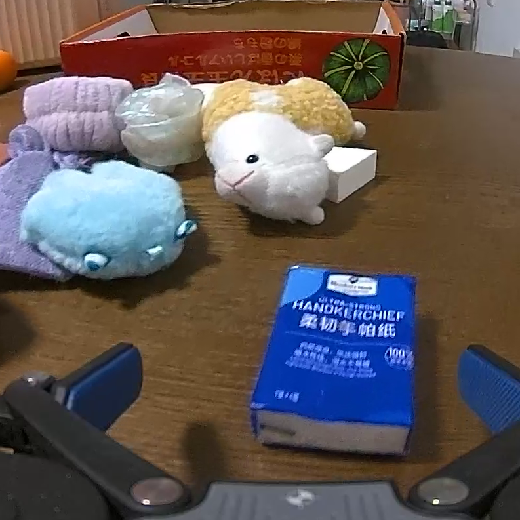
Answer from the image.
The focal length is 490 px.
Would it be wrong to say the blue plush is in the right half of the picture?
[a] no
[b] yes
[b] yes
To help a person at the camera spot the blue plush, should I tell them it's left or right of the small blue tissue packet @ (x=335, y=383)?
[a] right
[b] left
[b] left
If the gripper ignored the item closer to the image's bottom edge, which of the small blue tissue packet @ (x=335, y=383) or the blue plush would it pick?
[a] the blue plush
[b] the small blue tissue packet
[a] the blue plush
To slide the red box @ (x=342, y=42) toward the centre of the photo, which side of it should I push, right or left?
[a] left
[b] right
[b] right
